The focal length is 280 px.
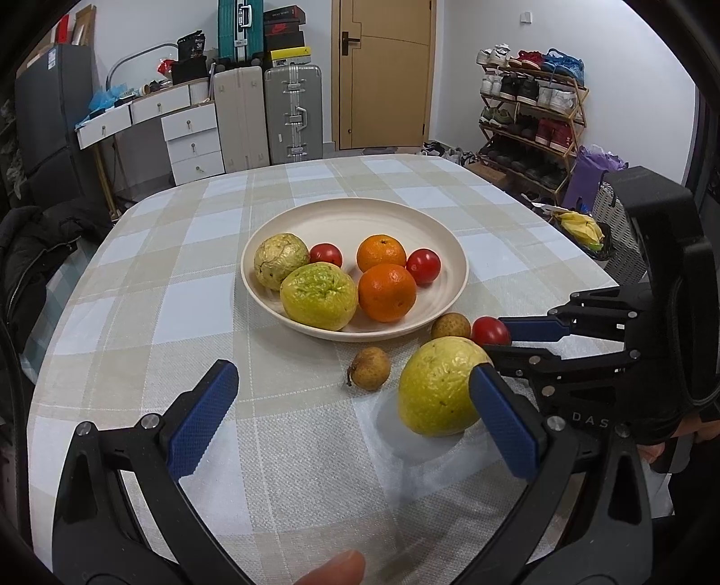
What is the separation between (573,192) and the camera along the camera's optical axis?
3.704 feet

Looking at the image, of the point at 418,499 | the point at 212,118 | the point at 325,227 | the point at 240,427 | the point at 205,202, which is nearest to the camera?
the point at 418,499

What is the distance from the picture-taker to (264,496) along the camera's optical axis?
12.8 cm

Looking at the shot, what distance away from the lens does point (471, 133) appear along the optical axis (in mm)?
2336

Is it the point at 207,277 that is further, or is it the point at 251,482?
the point at 207,277

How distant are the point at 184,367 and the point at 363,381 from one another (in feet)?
0.503

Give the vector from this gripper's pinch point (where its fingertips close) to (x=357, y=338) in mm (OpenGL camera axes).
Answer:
(3, -5, -68)

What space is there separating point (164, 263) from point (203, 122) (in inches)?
87.94

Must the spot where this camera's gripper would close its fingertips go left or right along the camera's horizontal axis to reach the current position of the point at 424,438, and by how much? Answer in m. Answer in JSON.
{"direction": "right", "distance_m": 0.048}

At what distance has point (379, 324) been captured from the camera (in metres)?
0.236

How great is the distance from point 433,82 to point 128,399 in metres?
3.606

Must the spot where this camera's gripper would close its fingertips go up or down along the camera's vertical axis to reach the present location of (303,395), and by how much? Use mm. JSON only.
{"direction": "down", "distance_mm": 48}

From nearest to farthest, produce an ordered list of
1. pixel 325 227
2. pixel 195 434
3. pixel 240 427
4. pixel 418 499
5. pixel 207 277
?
pixel 195 434 → pixel 418 499 → pixel 240 427 → pixel 207 277 → pixel 325 227

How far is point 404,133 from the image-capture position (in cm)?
293.3

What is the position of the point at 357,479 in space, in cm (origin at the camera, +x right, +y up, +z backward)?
(0.3, -12.4, -14.2)

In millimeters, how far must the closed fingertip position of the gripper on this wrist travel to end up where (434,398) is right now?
52

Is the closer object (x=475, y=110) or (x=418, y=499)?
(x=418, y=499)

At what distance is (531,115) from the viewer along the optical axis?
4.437 ft

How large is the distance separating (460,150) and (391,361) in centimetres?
259.3

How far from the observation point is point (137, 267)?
30.4 centimetres

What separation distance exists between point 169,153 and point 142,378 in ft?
8.109

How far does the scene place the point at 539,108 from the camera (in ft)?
3.798

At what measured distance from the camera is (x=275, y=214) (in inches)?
15.65

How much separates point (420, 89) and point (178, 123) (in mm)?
2586

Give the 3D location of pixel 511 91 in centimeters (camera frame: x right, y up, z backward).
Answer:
(103.9, 125.3, -126.8)

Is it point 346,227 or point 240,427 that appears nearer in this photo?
point 240,427

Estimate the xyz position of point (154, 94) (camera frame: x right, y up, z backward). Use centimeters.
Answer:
(-162.7, 153.9, -140.9)
